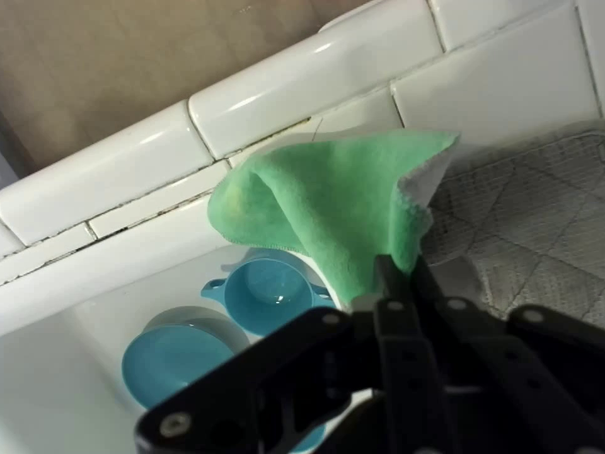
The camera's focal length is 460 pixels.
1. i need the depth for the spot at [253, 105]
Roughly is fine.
288 millimetres
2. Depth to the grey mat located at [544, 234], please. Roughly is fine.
292 millimetres
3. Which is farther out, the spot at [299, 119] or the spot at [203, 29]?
the spot at [203, 29]
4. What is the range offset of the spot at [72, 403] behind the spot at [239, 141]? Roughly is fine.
232 millimetres
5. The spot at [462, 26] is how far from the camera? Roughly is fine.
263 millimetres
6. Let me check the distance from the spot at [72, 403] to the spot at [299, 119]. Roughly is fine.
439 millimetres
